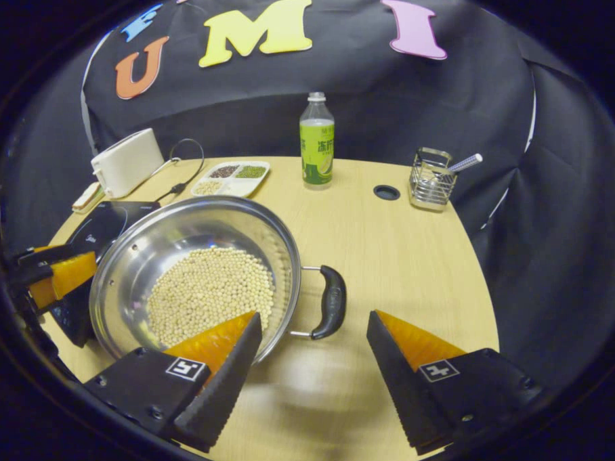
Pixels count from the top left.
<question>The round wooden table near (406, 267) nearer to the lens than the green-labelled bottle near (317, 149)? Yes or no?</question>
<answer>Yes</answer>
